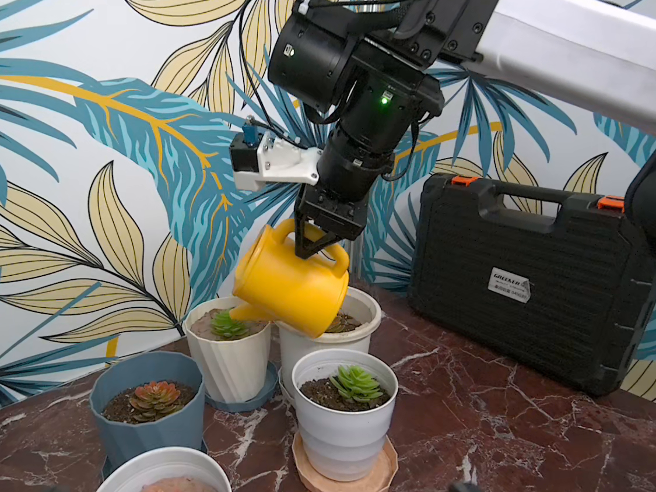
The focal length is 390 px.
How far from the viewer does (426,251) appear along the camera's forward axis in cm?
85.5

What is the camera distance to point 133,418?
0.421m

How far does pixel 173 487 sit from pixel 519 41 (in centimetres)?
45.1

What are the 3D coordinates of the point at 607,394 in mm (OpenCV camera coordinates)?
(428, 223, 694)

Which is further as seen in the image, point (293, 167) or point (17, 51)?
point (17, 51)

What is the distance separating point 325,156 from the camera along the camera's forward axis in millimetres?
379

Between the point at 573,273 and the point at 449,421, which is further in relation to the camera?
the point at 573,273

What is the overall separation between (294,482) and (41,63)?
2.149ft

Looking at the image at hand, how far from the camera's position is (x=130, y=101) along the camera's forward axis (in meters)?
0.630

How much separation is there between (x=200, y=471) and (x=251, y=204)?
0.593m

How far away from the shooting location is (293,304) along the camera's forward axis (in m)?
0.458

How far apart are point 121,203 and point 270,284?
377 millimetres

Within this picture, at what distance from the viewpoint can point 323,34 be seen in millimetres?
336

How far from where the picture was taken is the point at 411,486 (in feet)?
1.645

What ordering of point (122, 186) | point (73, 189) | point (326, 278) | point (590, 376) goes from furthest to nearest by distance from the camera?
point (590, 376)
point (122, 186)
point (73, 189)
point (326, 278)

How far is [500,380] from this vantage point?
0.721 m

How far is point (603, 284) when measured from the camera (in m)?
0.657

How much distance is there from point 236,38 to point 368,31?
1.720ft

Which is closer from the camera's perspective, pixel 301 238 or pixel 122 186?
pixel 301 238

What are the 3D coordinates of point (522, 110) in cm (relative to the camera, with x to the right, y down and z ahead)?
(34.2, -22.7, 81.6)

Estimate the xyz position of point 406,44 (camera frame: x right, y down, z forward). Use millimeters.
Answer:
(54, -140, 322)

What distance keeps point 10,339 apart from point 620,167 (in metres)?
1.022

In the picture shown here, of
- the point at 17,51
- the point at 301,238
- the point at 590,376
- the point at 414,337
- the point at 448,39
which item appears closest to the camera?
the point at 448,39
